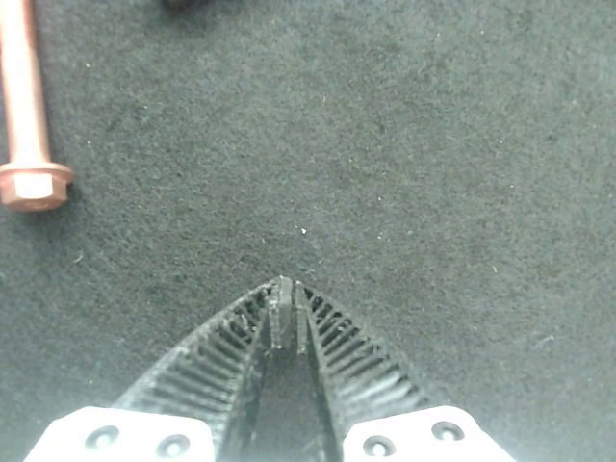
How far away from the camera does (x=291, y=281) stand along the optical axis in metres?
0.14

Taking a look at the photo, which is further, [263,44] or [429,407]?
[263,44]

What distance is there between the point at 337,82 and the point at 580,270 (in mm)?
99

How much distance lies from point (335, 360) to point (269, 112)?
0.09m

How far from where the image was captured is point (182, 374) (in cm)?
9.1

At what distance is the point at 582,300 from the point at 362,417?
96 mm

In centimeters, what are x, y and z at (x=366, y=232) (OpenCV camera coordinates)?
(2.0, 0.3, 14.3)

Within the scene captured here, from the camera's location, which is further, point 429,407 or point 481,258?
point 481,258

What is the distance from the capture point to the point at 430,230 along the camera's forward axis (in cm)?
14.2

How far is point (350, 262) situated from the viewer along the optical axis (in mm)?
143

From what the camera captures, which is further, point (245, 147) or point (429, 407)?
point (245, 147)

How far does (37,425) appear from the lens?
0.14m

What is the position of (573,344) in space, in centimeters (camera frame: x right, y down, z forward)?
(8.4, 3.7, 13.8)

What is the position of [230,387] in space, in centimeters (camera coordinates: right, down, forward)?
(-1.5, 3.3, 9.0)

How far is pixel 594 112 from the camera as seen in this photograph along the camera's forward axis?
143 mm

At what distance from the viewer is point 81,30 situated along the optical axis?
15.2 cm

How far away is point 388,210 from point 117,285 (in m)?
0.09

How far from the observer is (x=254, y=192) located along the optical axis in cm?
14.6

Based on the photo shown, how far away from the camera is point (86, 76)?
151 millimetres

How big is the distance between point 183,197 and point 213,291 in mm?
33

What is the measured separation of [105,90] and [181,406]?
0.370 feet
